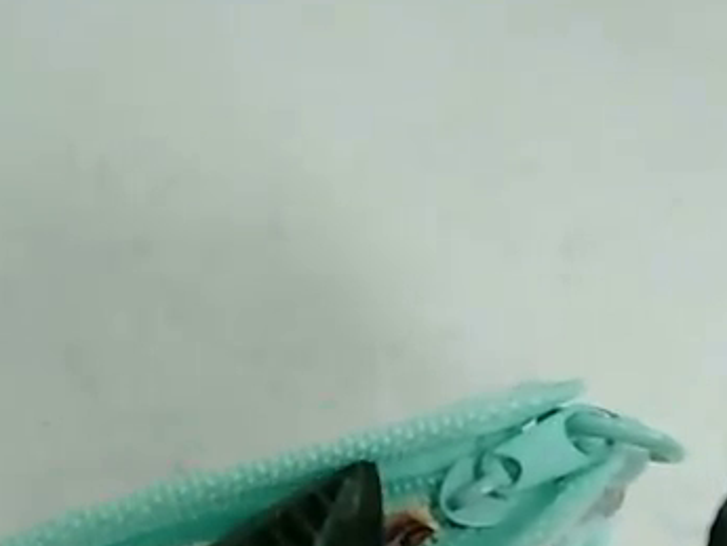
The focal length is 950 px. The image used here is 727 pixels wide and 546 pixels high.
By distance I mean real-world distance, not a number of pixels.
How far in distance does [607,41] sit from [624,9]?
0.019 m

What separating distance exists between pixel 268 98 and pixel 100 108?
0.066 metres

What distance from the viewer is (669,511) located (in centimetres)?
33.2

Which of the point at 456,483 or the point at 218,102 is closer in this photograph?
the point at 456,483

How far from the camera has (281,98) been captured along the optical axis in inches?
15.61

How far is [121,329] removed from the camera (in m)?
0.355

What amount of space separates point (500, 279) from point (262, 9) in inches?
6.08

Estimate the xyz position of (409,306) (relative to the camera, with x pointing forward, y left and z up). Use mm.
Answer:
(362, -18, -13)

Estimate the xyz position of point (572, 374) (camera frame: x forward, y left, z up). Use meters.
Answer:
(0.352, -0.079, -0.038)

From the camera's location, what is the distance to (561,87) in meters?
0.403

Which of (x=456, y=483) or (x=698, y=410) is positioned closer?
(x=456, y=483)

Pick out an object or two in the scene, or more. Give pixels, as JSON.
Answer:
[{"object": "slider something reddish-brown", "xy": [409, 530]}]

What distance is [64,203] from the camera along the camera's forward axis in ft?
1.228

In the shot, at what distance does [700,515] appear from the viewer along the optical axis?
332 mm

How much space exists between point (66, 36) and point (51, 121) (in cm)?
4.0

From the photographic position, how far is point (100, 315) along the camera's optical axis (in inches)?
14.03

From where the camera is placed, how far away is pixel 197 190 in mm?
378

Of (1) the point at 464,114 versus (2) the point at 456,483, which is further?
(1) the point at 464,114
